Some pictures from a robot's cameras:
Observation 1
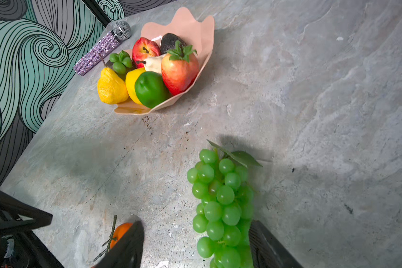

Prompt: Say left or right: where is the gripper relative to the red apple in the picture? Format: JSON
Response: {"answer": "right"}

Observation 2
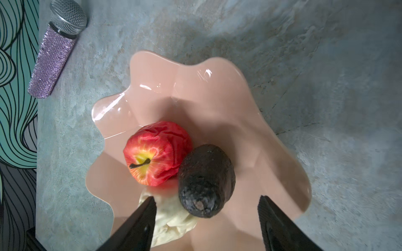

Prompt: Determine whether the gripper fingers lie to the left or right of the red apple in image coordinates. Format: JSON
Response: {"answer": "right"}

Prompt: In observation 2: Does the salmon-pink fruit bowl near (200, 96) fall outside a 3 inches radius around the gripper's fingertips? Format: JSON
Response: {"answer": true}

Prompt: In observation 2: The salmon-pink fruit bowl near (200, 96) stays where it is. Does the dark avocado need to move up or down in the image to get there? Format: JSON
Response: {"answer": "up"}

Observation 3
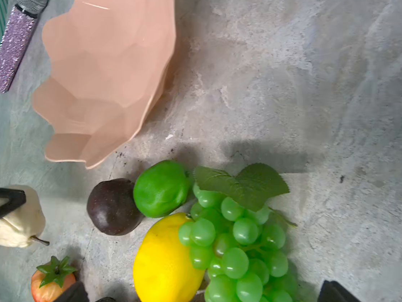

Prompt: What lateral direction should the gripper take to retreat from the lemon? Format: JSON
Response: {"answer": "right"}

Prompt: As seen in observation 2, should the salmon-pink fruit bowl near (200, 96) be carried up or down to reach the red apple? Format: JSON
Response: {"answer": "down"}

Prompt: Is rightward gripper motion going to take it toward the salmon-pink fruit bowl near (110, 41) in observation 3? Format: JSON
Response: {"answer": false}

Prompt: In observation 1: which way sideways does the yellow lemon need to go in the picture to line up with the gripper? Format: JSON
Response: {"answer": "right"}

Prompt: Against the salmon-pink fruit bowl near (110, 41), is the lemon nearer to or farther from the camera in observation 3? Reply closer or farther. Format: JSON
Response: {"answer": "closer"}

